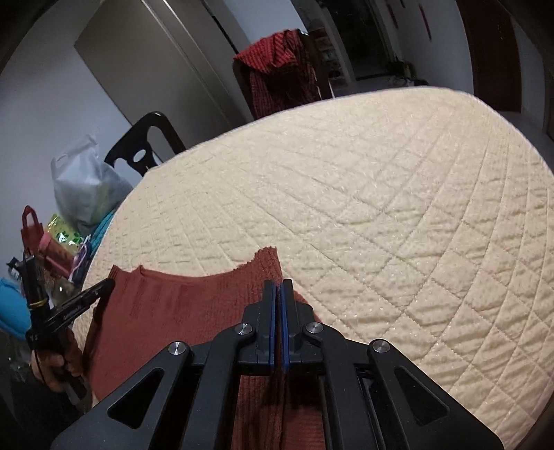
Question: Where along the depth axis is the spot at column 374, row 167, counting from the camera?
(A) 0.128 metres
(B) 0.306 metres
(C) 0.198 metres
(D) 0.473 metres
Answer: (C) 0.198 metres

Question: I'd like the distance from the camera to the spot at column 294, row 166.
(A) 0.123 metres
(B) 0.255 metres
(C) 0.060 metres
(D) 0.528 metres
Answer: (B) 0.255 metres

Question: How far apart are the spot at column 333, row 154 and the spot at column 405, row 159 in real space, point to point?
(A) 0.186 metres
(B) 0.087 metres
Answer: (B) 0.087 metres

Question: Camera distance of the spot at column 243, row 193?
(A) 0.269 metres
(B) 0.148 metres
(C) 0.081 metres
Answer: (A) 0.269 metres

Question: The spot at column 405, row 159 — depth?
(A) 0.186 metres
(B) 0.357 metres
(C) 0.096 metres
(D) 0.687 metres
Answer: (A) 0.186 metres

